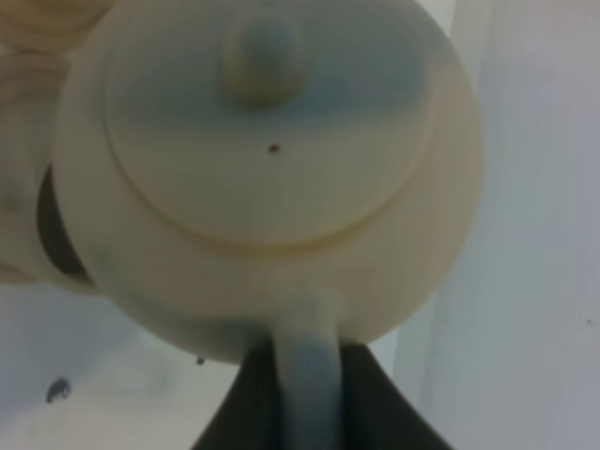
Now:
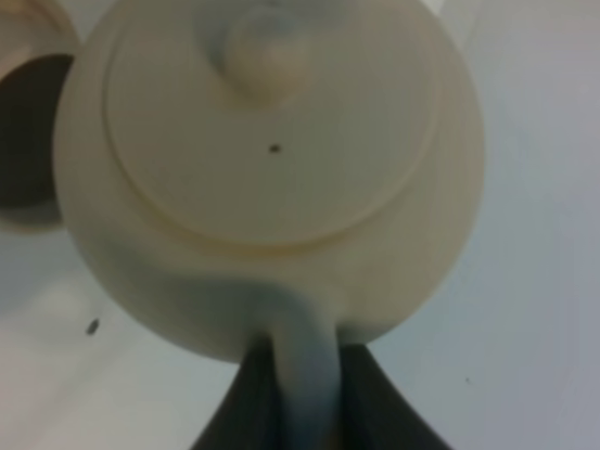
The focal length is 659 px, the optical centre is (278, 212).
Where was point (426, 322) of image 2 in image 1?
[528, 277]
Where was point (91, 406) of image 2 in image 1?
hidden
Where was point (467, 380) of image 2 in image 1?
[585, 325]
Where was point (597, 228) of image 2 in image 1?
out of view
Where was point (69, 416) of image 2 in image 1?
hidden
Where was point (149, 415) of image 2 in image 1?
hidden
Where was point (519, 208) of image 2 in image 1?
[595, 139]
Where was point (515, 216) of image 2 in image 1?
[593, 147]
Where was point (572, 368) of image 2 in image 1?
out of view
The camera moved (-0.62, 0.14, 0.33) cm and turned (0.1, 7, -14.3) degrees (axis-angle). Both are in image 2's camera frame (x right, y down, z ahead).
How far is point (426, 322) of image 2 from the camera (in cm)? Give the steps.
Match in image 1: (528, 277)
Lens distortion: small
Without the rotation = (528, 277) rotated by (-0.1, -7, 14.3) degrees = (418, 324)
Disparity in x = 418 - 426 = -8 px, too small to triangulate
Depth by eye ~ 47.5 cm
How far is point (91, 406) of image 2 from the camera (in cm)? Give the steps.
Match in image 1: hidden, so can't triangulate
Depth by eye ~ 33.5 cm
